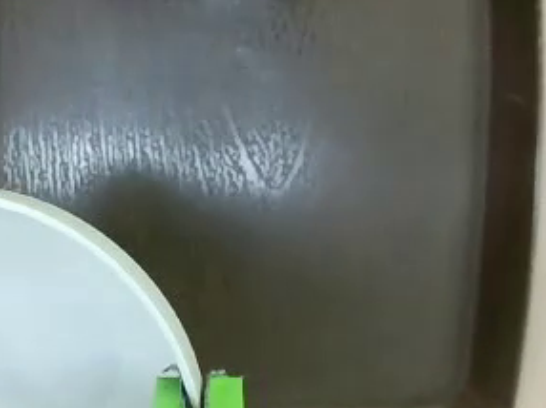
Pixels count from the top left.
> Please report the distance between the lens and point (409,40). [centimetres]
About 34.3 centimetres.
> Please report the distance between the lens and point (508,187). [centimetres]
About 34.7 centimetres.
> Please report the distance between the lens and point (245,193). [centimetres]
About 33.7 centimetres.
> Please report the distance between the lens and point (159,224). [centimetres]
About 33.3 centimetres.
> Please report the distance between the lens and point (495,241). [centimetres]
About 35.3 centimetres.
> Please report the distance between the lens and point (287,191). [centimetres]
About 34.0 centimetres.
